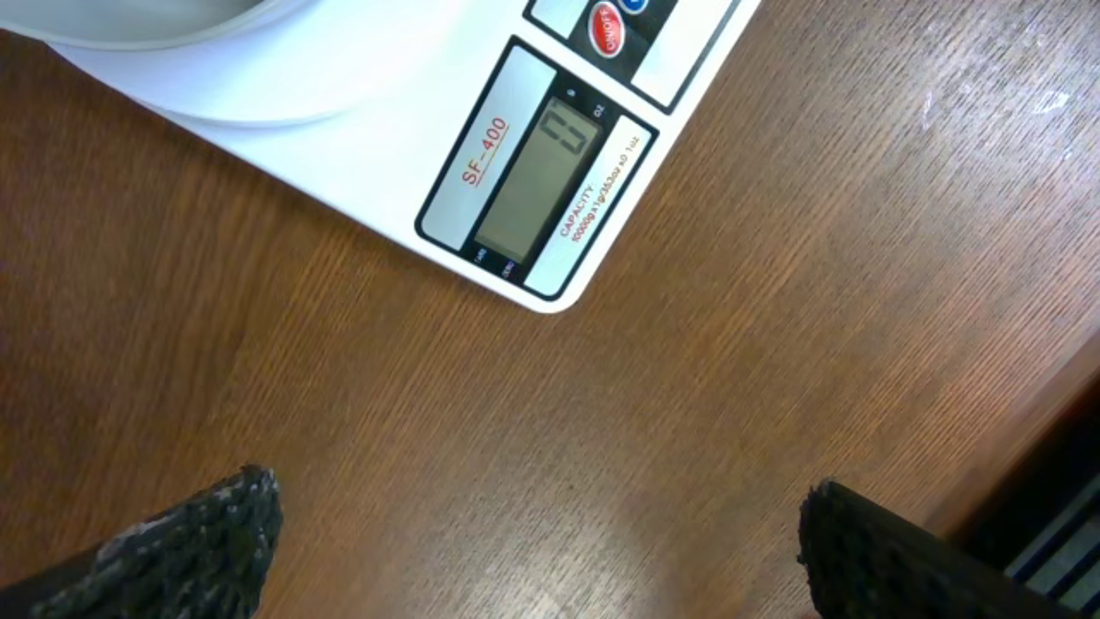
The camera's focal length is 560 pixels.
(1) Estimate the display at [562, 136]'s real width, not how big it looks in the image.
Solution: 0.7 inches
